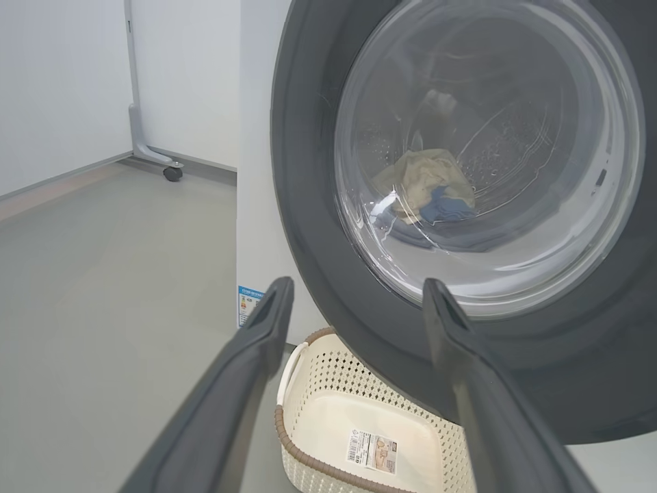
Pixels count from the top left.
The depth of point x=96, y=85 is 1030 millimetres.
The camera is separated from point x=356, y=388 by 588 millimetres.
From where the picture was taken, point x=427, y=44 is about 369 millimetres away.
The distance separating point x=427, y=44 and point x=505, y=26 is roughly 84 millimetres.
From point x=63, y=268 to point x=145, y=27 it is 793 millimetres.
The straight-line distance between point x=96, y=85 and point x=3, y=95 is 281 millimetres.
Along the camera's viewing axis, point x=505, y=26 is 334 millimetres out.
